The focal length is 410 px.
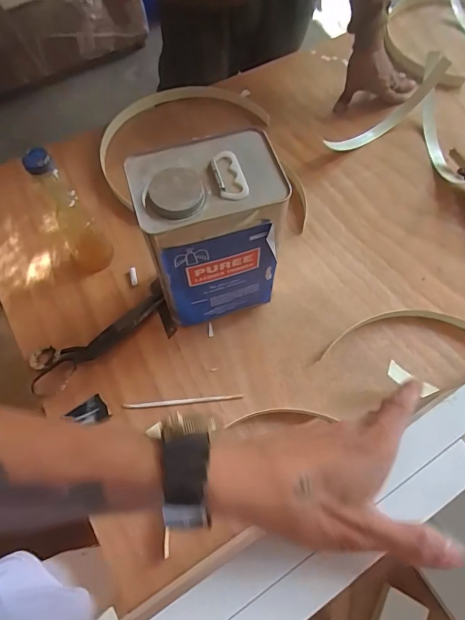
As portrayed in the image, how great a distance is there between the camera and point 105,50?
72.00 inches

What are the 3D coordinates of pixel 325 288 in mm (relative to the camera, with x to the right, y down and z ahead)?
(144, -34, 628)

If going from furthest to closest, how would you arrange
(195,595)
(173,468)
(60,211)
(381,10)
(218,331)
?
(381,10) → (218,331) → (60,211) → (195,595) → (173,468)

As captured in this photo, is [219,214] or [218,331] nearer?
[219,214]

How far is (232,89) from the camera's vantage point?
0.786 meters

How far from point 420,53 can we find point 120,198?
0.760 m

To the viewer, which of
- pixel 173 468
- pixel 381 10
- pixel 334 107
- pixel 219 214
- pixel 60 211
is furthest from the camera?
pixel 334 107

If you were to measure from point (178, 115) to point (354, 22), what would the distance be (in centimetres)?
35.1

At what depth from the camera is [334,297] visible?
2.038 feet

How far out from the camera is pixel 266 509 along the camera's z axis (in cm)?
20.0

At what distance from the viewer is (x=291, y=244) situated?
0.658 m

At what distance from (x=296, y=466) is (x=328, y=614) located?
374mm

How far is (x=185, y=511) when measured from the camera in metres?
0.195

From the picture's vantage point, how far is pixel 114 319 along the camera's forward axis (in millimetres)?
604

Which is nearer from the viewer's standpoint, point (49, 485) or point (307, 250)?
point (49, 485)

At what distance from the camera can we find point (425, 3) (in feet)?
2.919

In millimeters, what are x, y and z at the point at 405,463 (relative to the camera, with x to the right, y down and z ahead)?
(105, 94, 244)

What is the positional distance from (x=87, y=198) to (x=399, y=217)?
0.518 metres

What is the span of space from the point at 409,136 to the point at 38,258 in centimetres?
67.9

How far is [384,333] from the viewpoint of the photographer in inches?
23.92

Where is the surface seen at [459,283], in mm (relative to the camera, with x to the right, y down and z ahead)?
(358, -42, 629)

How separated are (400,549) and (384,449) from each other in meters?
0.049

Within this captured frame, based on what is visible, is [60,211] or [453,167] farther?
[453,167]
